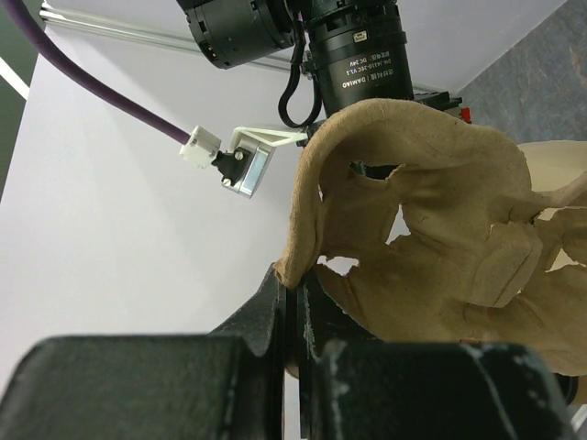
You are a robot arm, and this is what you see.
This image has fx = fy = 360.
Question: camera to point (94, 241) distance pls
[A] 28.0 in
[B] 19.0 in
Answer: [A]

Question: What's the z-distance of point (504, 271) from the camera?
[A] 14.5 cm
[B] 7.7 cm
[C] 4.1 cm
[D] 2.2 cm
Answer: [A]

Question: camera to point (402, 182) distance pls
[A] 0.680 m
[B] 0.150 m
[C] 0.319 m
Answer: [B]

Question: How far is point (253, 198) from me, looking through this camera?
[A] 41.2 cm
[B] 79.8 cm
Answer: [B]

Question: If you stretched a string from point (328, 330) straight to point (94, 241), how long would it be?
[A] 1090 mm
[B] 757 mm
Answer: [B]

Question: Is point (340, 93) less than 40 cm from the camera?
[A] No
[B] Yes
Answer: [B]

